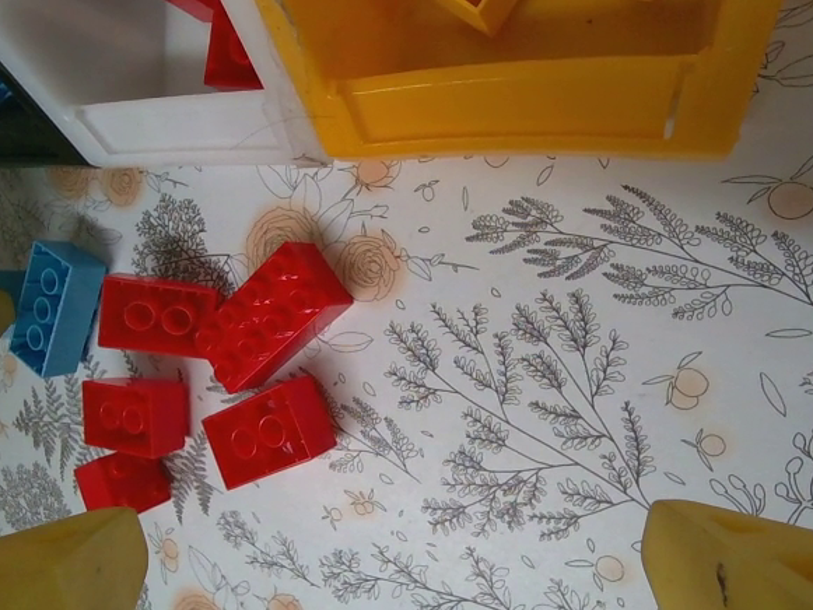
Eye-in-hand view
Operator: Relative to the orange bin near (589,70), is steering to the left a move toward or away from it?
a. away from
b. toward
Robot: a. away from
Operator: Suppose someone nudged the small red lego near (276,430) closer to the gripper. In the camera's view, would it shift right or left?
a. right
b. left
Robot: a. right
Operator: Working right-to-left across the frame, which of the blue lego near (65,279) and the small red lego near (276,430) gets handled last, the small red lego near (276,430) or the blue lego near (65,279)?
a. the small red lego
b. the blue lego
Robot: b. the blue lego
